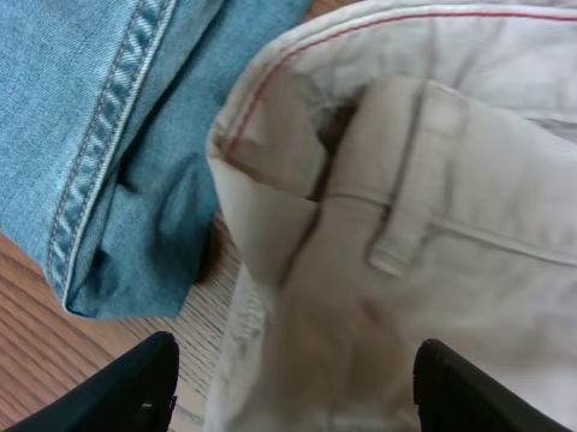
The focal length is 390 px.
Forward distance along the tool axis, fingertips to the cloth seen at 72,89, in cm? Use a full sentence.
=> Along the gripper's pointing direction, the cloth seen at 72,89 lies ahead of the fingertips by 6.5 cm.
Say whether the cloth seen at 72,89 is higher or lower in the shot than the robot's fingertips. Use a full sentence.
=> In the shot, the cloth seen at 72,89 appears higher than the robot's fingertips.
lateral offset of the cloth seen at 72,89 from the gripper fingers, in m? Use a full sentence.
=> The left-right offset of the cloth seen at 72,89 with respect to the end effector is 0.076 m to the left.
